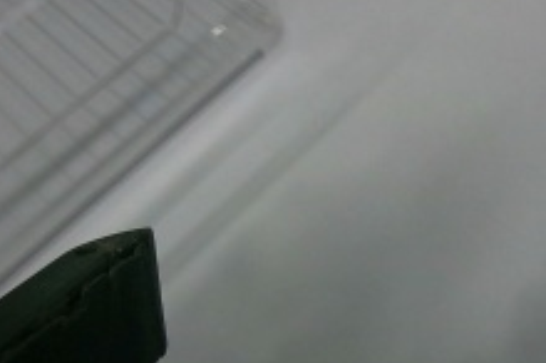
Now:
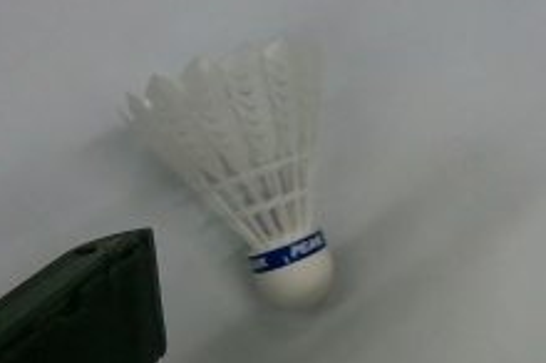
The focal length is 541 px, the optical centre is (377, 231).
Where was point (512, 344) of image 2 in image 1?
out of view
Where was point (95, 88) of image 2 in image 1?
out of view
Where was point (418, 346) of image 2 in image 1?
out of view
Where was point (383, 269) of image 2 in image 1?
out of view
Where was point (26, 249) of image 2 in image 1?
out of view
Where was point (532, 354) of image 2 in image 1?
out of view
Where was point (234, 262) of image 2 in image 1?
out of view
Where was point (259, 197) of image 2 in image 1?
out of view
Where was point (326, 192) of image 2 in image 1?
out of view
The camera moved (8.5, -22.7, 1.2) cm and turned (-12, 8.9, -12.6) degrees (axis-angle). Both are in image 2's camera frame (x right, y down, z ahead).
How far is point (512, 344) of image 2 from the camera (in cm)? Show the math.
Same point in image 1: out of view, so can't triangulate
Estimated depth ≈ 19.9 cm
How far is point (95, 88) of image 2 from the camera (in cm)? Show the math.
Same point in image 1: out of view, so can't triangulate
Estimated depth ≈ 19.0 cm
